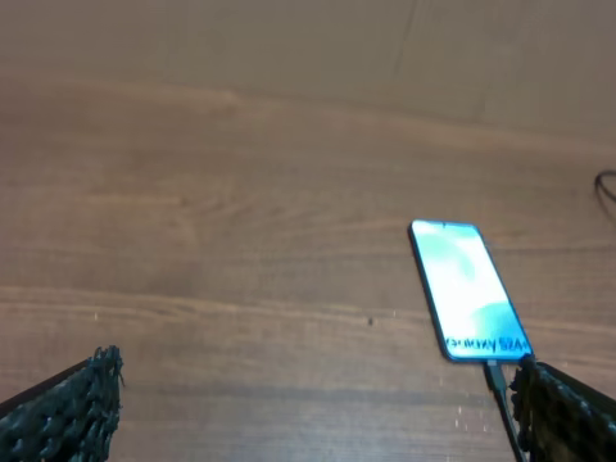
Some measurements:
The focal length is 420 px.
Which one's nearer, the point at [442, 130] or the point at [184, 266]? the point at [184, 266]
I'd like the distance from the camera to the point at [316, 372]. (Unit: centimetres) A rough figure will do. 30 centimetres
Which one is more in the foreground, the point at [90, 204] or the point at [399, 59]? the point at [90, 204]
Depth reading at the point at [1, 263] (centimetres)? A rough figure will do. 33 centimetres
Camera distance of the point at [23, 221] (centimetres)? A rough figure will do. 37 centimetres
